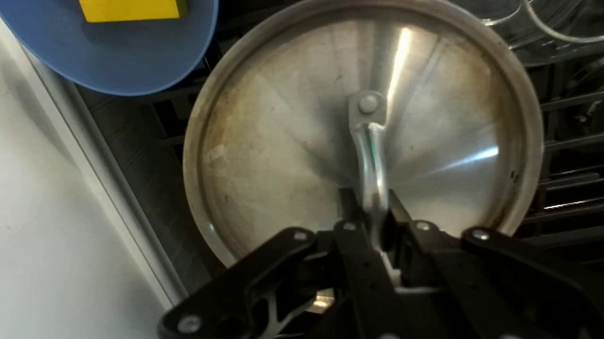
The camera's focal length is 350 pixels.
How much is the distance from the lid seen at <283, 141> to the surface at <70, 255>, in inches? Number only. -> 13.8
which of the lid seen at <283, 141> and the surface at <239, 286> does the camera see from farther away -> lid seen at <283, 141>
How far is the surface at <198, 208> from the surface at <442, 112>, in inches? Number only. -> 5.3
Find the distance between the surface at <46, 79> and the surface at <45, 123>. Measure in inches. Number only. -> 1.9
